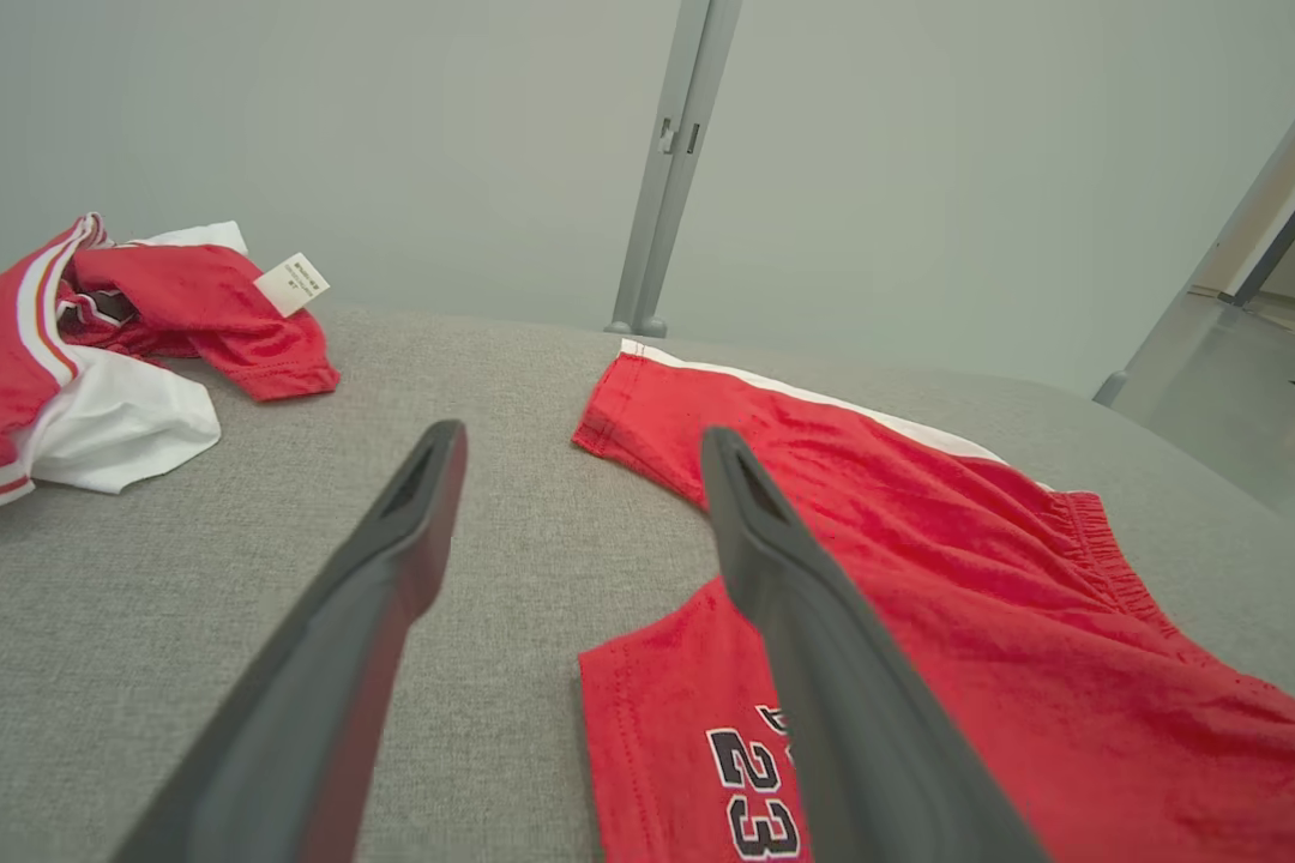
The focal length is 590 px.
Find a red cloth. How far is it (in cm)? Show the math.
Pixel: (179, 289)
Endpoints: (70, 271), (325, 350)
Span in pixels = √((325 − 70)² + (350 − 271)²) = 267 px
True span ≈ 13.1 cm
Distance = focal length × true span / span in pixels = 590 × 13.1 / 267 = 28.9 cm
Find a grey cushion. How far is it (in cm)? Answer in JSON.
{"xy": [30, 637], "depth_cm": 18.0}
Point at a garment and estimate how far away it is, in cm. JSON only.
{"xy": [1160, 762], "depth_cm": 20.0}
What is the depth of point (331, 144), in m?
0.612
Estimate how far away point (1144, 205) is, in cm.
82.0
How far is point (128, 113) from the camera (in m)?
0.565
